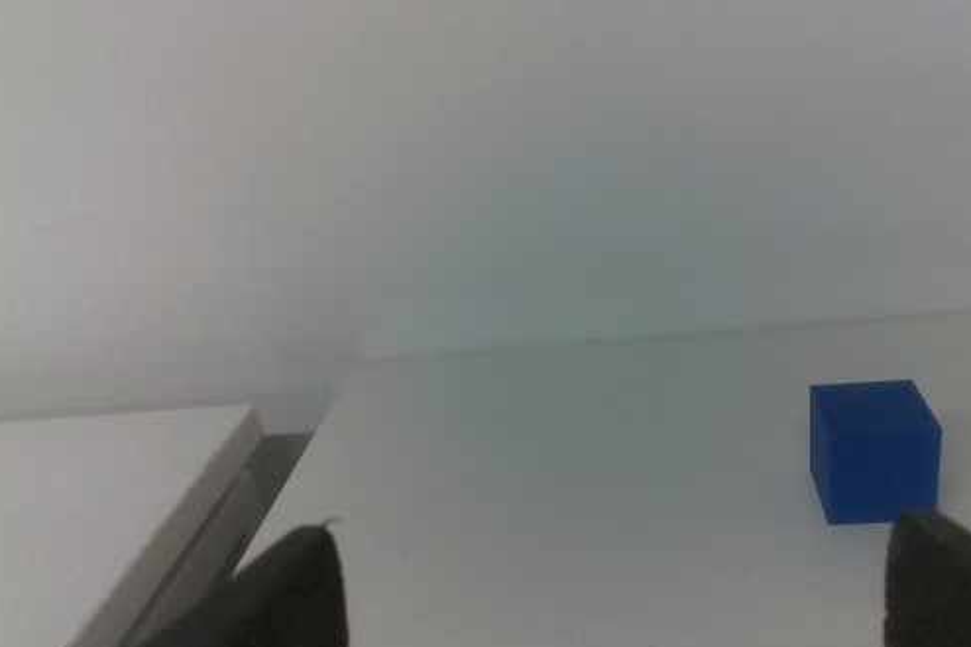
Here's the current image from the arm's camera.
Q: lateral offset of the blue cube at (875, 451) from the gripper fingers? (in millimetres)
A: Right: 126 mm
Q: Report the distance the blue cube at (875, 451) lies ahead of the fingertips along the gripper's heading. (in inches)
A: 10.1 in
